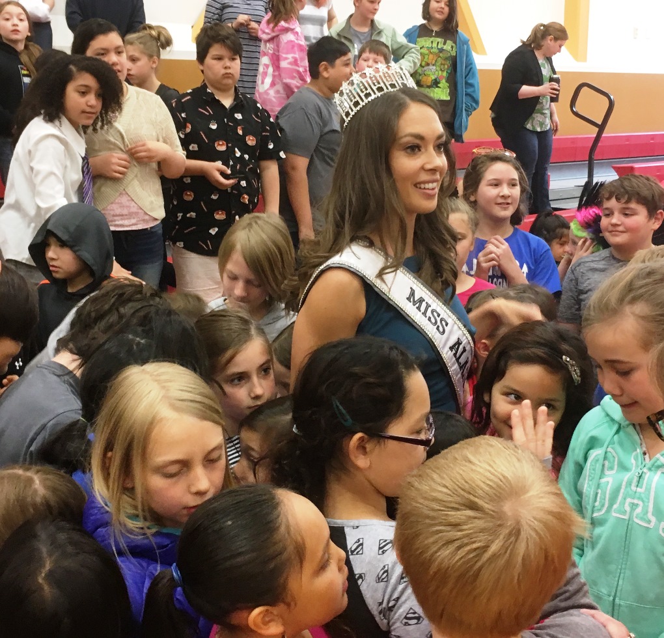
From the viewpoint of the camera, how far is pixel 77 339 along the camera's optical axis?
1889 millimetres

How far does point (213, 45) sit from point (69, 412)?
2281 mm

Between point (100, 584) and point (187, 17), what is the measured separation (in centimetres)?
644

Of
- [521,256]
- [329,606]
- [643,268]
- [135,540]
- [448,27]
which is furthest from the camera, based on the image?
[448,27]

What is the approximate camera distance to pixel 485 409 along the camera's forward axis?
6.67ft

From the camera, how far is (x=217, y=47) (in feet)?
11.3

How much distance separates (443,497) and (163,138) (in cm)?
261

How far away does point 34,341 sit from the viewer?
2.43 m

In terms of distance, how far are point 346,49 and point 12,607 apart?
3.13 m

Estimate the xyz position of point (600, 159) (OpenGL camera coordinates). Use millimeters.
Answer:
(3197, 1895, -9227)

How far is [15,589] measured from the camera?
1.09 meters

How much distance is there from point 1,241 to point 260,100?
6.07 ft

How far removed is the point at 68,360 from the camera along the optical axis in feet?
6.02

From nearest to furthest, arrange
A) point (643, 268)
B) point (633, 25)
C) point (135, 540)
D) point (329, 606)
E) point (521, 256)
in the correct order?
point (329, 606), point (135, 540), point (643, 268), point (521, 256), point (633, 25)

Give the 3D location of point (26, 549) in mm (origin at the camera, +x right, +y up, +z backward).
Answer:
(-450, -339, -1142)

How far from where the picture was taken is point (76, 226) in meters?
2.41

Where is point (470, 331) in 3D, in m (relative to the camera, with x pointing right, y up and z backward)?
(0.33, -0.03, -1.83)

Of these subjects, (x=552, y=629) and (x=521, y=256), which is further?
(x=521, y=256)

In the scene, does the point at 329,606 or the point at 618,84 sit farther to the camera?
the point at 618,84

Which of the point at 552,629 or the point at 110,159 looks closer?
the point at 552,629

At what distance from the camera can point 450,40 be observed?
207 inches

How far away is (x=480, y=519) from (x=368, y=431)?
38cm

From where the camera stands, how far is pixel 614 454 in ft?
5.21
